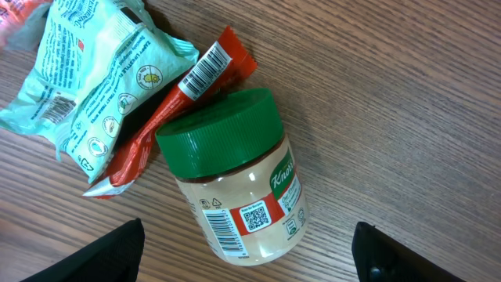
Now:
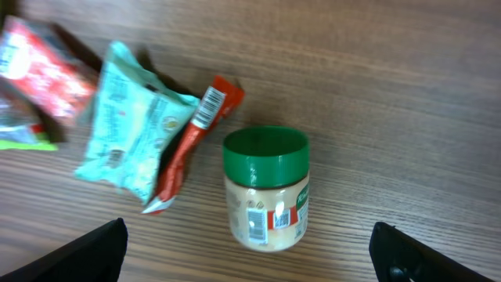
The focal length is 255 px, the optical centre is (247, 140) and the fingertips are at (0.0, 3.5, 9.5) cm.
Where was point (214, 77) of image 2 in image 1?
[224, 30]
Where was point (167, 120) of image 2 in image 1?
[145, 69]
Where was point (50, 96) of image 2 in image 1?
out of view
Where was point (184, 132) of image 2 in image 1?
[165, 98]
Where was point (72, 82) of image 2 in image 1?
out of view
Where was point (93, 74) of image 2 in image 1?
out of view
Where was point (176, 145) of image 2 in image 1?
[151, 114]
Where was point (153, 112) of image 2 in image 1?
[126, 52]
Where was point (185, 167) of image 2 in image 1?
[154, 144]
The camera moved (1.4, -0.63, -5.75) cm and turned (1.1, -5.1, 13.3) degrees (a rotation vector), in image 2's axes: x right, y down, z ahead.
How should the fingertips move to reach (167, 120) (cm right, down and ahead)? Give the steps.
Same point in image 1: (145, 69)
Lens distortion: small
Without the rotation = (145, 69) rotated by (-1.1, 5.1, -13.3) degrees = (158, 98)
Disparity in y = 98 - 120 = -22 px
Pixels from centre = 98 - 140 = -42 px
Depth = (focal length * move down - pixels from centre * move ahead) / disparity = (255 * (-0.63) - (-42) * (-5.75)) / (-22) = (-160.65 - 241.5) / (-22) = -402.15 / (-22) = 18.3 cm
Right of the camera = (x - centre x) * depth / focal length = (167 - 247) * 18.3 / 255 = -5.7 cm
Down from the camera = (y - centre y) * depth / focal length = (120 - 140) * 18.3 / 255 = -1.4 cm
From the fingertips = (right, down, depth) - fingertips = (-5.7, -1.4, 18.3) - (0.0, 3.5, 9.5) = (-5.7, -4.9, 8.8) cm
Between the fingers? no
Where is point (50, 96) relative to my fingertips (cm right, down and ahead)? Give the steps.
Same point in image 1: out of view, so can't triangulate
Depth: about 19.6 cm
Right of the camera: about -15.4 cm
Down from the camera: about -3.4 cm
From the fingertips = (right, down, depth) - fingertips = (-15.4, -3.4, 19.6) - (0.0, 3.5, 9.5) = (-15.4, -6.9, 10.1) cm
Between the fingers? no
